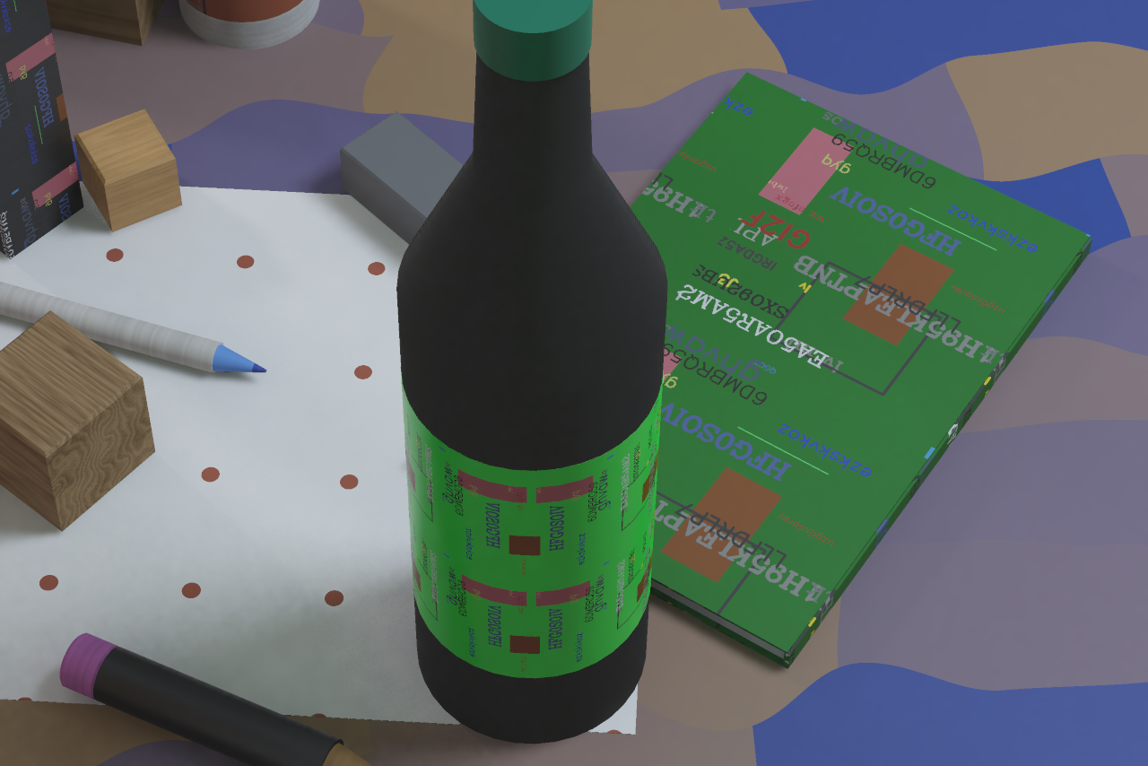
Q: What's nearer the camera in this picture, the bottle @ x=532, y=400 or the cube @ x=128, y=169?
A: The bottle
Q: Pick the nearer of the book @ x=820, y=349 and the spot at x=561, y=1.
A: The spot at x=561, y=1
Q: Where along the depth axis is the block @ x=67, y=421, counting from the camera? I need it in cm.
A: 95.7 centimetres
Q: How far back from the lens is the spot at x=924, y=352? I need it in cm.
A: 102.4 centimetres
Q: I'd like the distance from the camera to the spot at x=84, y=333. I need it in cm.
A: 102.8 centimetres
